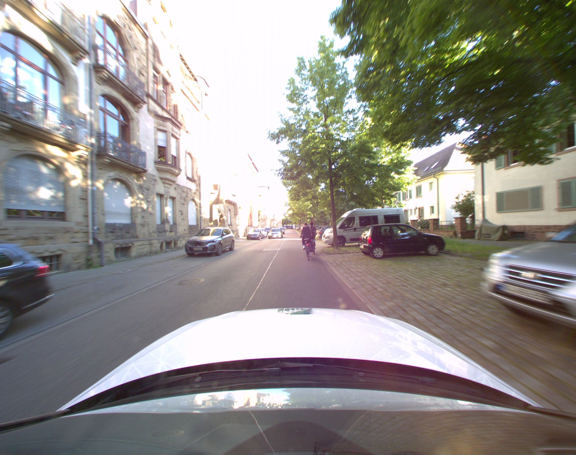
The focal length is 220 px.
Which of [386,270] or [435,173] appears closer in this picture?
[386,270]

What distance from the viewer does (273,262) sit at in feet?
30.6

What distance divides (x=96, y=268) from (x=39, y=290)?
226 inches

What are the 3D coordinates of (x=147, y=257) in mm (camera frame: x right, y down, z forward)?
(-7598, 1624, 11350)

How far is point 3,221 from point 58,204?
1.76m

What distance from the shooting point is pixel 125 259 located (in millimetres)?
10274

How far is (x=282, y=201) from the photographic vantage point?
4895cm

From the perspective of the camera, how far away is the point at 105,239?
929cm

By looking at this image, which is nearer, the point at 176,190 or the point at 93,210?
the point at 93,210

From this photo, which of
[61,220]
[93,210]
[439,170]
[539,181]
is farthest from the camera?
[439,170]

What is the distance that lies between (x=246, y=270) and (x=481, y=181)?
17546 millimetres

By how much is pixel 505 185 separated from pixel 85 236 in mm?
22379

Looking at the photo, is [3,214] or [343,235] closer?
[3,214]

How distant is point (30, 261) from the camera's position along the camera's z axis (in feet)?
12.0

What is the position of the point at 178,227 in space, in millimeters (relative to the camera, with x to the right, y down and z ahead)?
(-8090, 98, 15327)

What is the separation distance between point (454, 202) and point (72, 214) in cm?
2869

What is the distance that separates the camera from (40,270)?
368 cm

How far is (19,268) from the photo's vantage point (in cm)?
344

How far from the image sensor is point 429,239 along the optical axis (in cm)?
911

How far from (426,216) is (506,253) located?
26.1 meters

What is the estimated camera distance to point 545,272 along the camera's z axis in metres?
2.48

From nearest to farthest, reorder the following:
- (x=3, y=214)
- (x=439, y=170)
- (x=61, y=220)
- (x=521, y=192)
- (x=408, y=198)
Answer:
1. (x=3, y=214)
2. (x=61, y=220)
3. (x=521, y=192)
4. (x=439, y=170)
5. (x=408, y=198)

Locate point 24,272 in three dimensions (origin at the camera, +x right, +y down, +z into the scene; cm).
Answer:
(-434, 75, 349)
